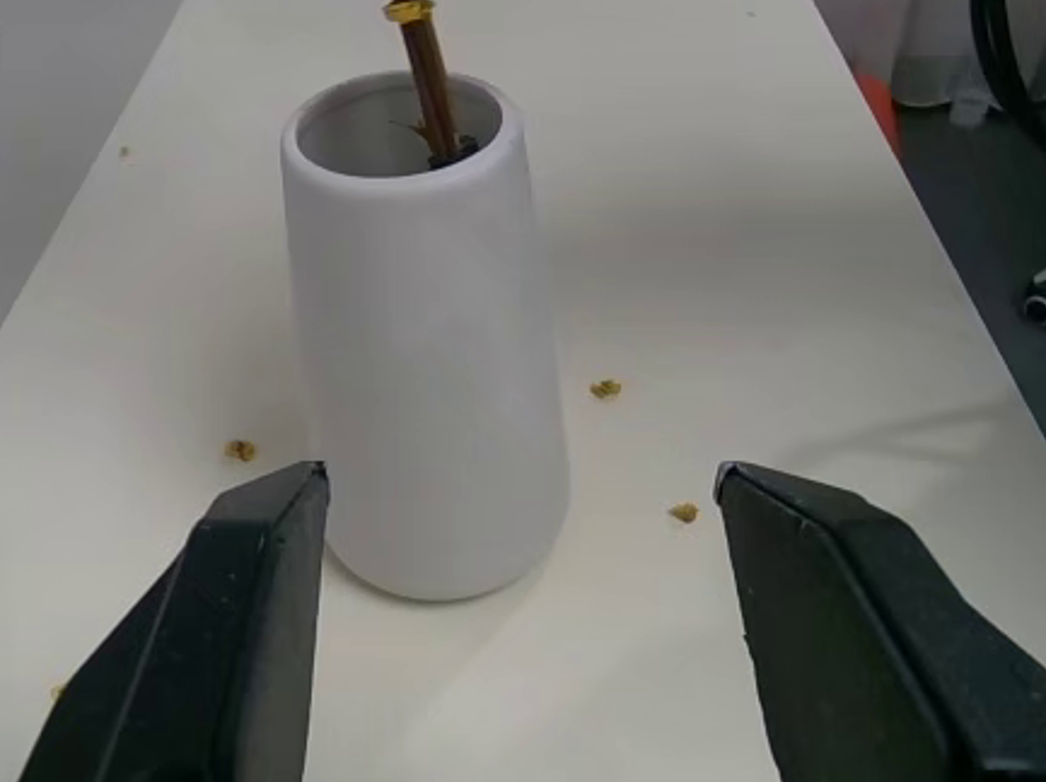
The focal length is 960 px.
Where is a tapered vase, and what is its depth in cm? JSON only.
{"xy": [428, 329], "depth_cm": 20.2}
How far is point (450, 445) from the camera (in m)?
0.220
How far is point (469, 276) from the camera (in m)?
0.201
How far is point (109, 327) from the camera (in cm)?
36.3
